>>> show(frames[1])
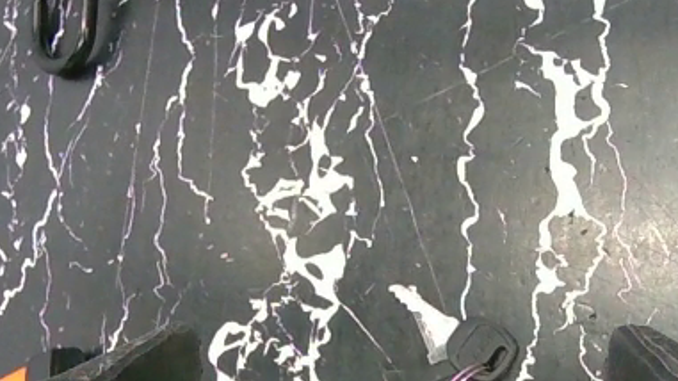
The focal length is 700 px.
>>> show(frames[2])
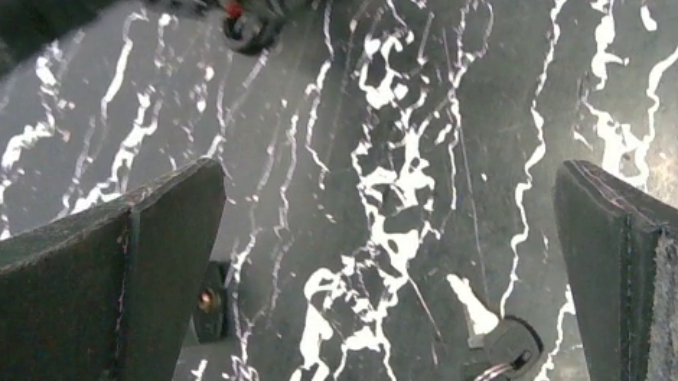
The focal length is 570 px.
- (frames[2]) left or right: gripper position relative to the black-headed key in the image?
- left
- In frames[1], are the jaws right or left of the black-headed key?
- left
